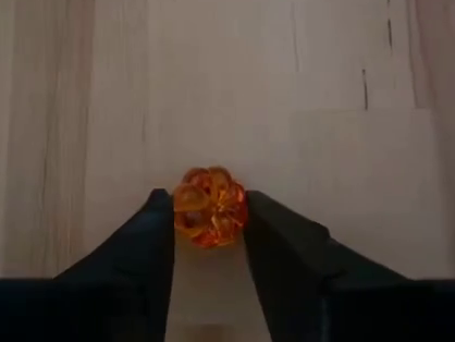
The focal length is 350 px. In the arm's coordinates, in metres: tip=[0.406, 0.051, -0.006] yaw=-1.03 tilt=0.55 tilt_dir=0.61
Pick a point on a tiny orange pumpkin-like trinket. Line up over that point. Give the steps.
Tiny orange pumpkin-like trinket: at (210, 208)
Going straight down, the gripper lands at: (217, 210)
Offset right in the image: about -0.002 m
Offset up in the image: about 0.000 m
Image right, in the arm's axes = (cos(yaw), sin(yaw)) = (cos(-1.03), sin(-1.03)) = (0.515, -0.857)
Image up, in the arm's axes = (-sin(yaw), cos(yaw)) = (0.857, 0.515)
Move = offset right * image right + offset up * image up = -0.002 * (0.515, -0.857) + 0.000 * (0.857, 0.515) = (-0.001, 0.002) m
New position = tip + move = (0.406, 0.051) + (-0.001, 0.002) = (0.405, 0.053) m
Distance to move = sqrt((-0.001)^2 + 0.002^2) = 0.002 m
Lined up already (within 0.02 m)? 0.002 < 0.02, so yes
